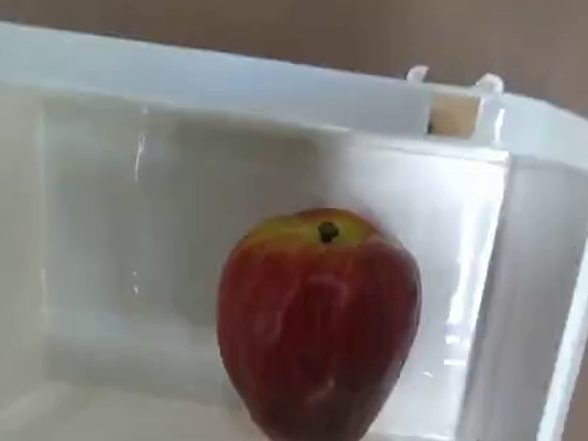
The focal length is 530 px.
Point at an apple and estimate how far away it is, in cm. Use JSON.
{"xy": [319, 293], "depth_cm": 15.6}
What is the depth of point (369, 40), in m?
0.204
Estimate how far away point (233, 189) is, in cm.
22.0
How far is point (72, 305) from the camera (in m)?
0.236
